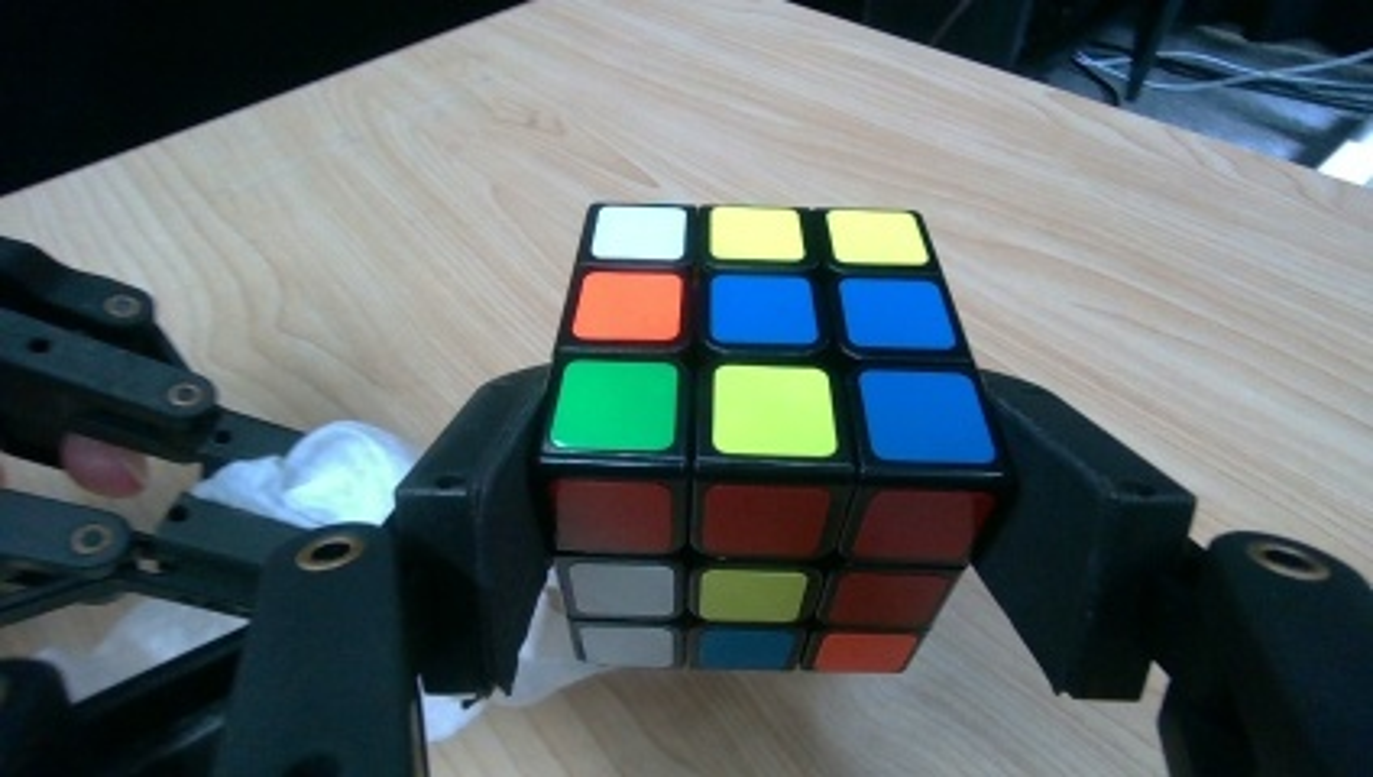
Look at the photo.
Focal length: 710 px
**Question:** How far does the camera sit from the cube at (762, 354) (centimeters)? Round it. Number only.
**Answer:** 9

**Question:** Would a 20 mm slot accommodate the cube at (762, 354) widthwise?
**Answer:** No.

